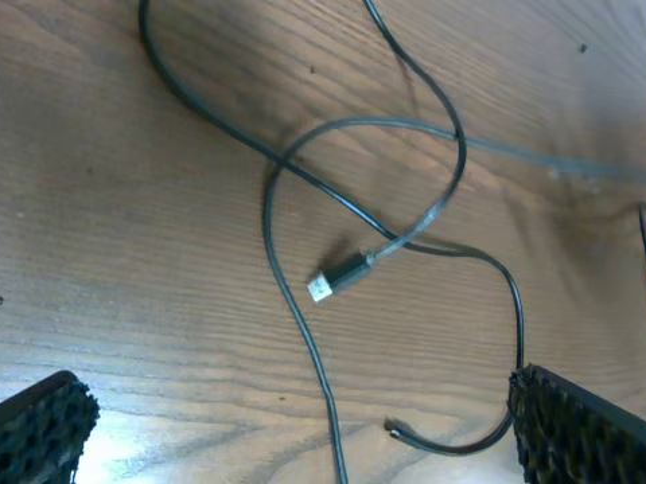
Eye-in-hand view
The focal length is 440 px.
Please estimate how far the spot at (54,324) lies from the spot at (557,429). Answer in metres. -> Estimated: 0.208 m.
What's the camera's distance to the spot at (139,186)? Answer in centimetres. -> I'd estimate 22.5 cm.
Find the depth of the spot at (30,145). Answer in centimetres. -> The camera is 19.9 cm from the spot at (30,145).
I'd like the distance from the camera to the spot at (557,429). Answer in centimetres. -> The camera is 7.9 cm from the spot at (557,429).
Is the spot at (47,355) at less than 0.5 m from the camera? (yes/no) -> Yes.
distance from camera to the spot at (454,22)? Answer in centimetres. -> It's roughly 36.5 cm from the lens.
